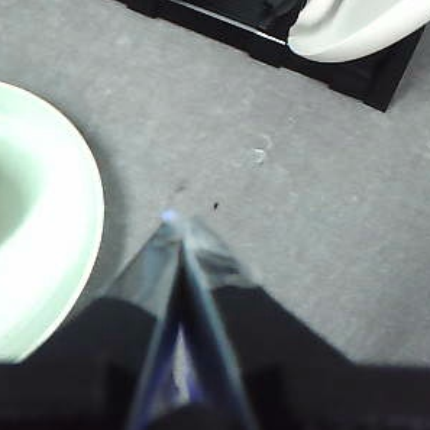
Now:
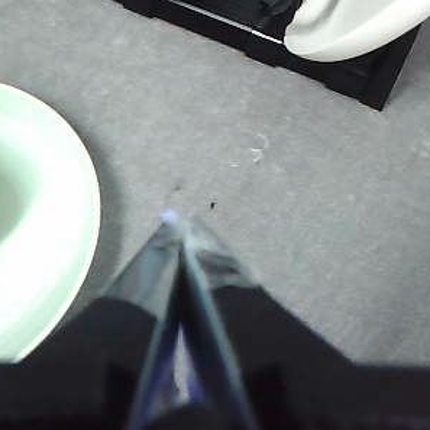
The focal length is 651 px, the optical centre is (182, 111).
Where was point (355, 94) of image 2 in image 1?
[358, 95]
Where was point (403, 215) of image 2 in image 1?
[406, 216]
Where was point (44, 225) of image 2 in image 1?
[47, 225]
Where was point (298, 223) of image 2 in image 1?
[301, 224]
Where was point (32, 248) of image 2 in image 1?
[35, 248]
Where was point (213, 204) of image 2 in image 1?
[216, 205]
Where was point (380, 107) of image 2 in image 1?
[383, 108]
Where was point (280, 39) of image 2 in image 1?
[283, 40]
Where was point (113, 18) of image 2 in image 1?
[117, 18]
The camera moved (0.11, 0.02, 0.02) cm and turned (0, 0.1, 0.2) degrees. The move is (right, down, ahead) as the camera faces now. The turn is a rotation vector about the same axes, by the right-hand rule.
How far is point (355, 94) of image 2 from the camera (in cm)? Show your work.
Same point in image 1: (358, 95)
Lens distortion: small
Corrected for the turn = (358, 95) rotated by (0, -0.1, -0.2) degrees = (357, 94)
Disparity in x = 357 - 355 = 2 px, too small to triangulate
Depth by eye: about 44.7 cm
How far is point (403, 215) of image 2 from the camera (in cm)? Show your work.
Same point in image 1: (406, 216)
Lens distortion: small
Corrected for the turn = (406, 216) rotated by (0, -0.1, -0.2) degrees = (405, 215)
Disparity in x = 405 - 403 = 2 px, too small to triangulate
Depth by eye: about 39.9 cm
